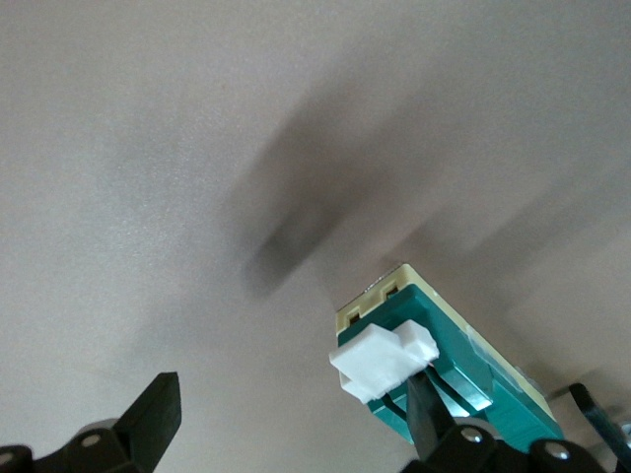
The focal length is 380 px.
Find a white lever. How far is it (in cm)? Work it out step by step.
Position in the image: (385, 357)
Endpoints: (341, 385), (424, 327)
Apparent size = √((424 - 341)² + (385 - 327)²) = 101 px
True size ≈ 3.9 cm
Distance = focal length · true size / apparent size = 380 · 3.9 / 101 = 14.7 cm
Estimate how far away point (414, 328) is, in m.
0.138
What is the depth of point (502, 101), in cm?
13.5
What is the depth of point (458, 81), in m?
0.133
